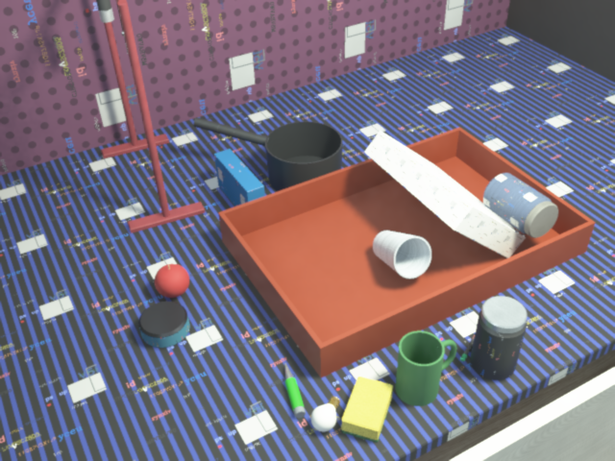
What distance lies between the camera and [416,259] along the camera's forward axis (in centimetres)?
128.5

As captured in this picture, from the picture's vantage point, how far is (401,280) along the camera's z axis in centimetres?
129.3

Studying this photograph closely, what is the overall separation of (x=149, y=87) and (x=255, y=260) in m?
0.649

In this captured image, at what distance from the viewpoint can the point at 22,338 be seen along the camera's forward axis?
1.213 m

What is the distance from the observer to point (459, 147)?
1577mm

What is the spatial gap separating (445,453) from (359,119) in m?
0.952

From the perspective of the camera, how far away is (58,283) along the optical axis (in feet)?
4.321

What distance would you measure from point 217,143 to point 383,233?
56.4 centimetres

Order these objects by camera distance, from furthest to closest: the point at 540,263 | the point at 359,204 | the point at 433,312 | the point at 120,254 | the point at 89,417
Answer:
the point at 359,204
the point at 120,254
the point at 540,263
the point at 433,312
the point at 89,417

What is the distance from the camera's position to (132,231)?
142.2cm

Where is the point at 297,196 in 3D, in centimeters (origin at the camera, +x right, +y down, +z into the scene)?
(-2.1, -7.1, 142.0)

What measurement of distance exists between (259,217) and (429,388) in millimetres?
522

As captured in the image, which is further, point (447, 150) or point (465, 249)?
point (447, 150)

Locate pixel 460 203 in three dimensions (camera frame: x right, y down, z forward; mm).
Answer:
(266, -48, 1192)

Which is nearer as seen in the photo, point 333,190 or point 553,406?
point 553,406

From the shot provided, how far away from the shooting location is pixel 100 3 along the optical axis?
1306 millimetres

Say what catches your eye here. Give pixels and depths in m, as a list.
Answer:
- marker [294, 394]: 1.084 m
- box [236, 179]: 1.413 m

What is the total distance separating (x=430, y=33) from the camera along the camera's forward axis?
79.00 inches
